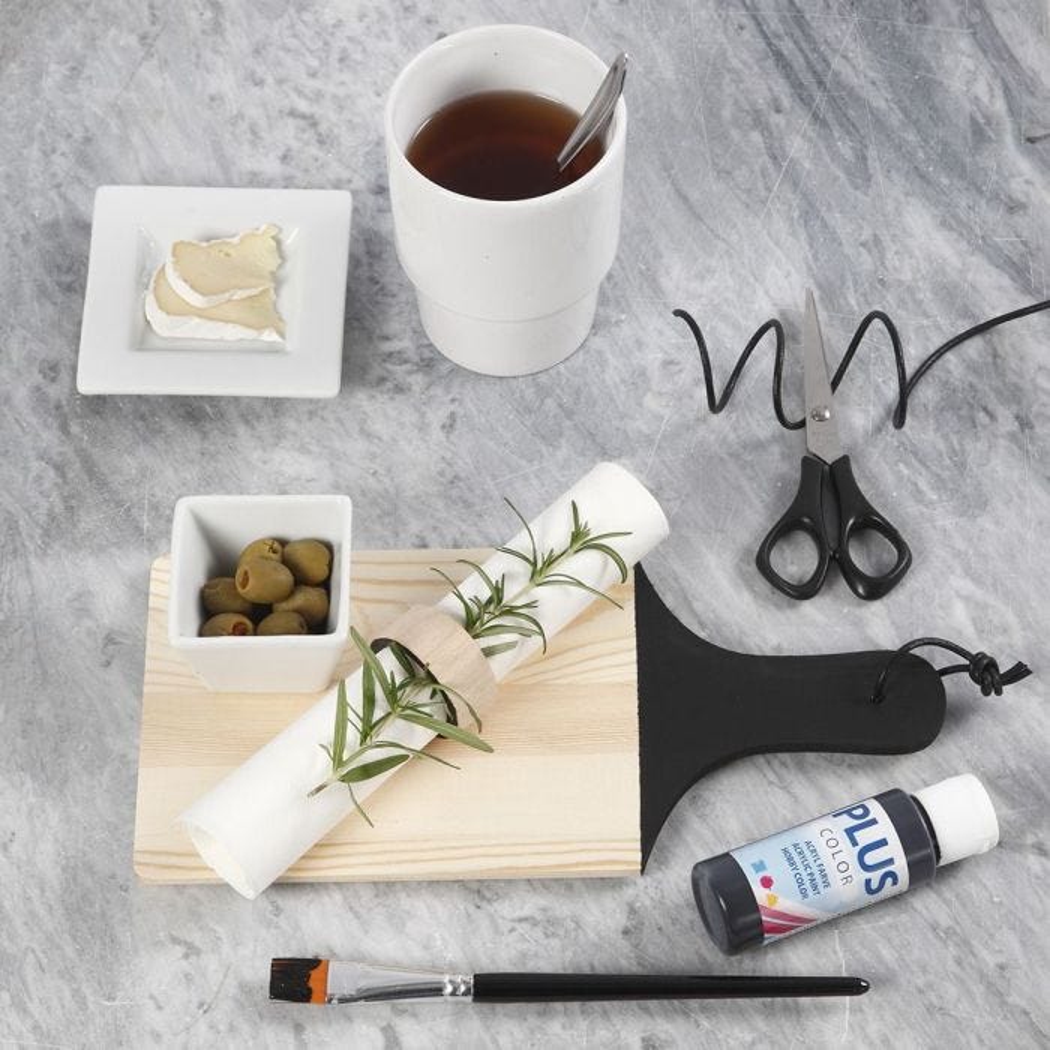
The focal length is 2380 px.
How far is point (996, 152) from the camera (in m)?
0.945
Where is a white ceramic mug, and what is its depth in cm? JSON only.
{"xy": [503, 245], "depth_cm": 80.8}
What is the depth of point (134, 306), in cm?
88.4
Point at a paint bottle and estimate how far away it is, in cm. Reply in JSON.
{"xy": [840, 863], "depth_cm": 80.8}
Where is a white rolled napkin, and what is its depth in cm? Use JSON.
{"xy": [297, 761], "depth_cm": 78.9}
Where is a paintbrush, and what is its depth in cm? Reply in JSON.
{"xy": [527, 986], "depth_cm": 79.8}
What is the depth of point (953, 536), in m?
0.882
